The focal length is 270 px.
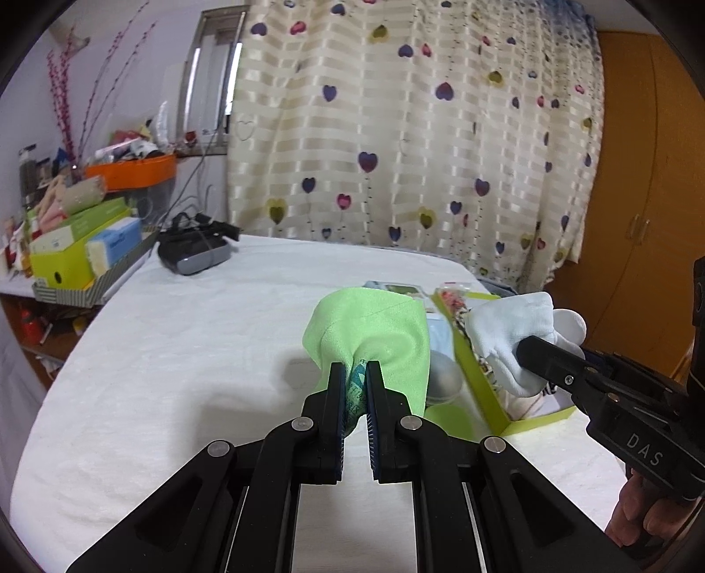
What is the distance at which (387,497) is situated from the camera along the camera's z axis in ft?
0.624

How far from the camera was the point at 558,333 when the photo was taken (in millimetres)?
130

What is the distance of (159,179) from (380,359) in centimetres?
79.0

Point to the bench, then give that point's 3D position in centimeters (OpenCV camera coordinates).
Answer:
(176, 352), at (-21.8, 6.6, 28.2)

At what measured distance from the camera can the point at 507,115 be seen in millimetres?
661

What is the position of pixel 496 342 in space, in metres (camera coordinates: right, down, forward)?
(0.084, 0.025, 0.141)

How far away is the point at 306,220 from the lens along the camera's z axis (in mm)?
748

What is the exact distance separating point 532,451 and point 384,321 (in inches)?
10.69

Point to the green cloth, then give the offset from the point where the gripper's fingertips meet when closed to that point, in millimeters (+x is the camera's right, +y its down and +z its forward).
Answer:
(374, 330), offset (12, -18, 14)

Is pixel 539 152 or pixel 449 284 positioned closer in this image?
pixel 449 284

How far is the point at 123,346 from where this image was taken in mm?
262

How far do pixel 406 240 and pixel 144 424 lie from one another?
0.828m

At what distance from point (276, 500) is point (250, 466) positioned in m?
0.019

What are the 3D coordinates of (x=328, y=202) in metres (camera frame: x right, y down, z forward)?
(-0.066, -0.278, 0.748)

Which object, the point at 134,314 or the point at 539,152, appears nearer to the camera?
the point at 134,314

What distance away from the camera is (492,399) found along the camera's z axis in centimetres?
26.7

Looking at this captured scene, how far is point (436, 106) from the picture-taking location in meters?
0.631

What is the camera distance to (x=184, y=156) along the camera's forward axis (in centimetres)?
64.2

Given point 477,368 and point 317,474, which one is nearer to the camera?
point 317,474
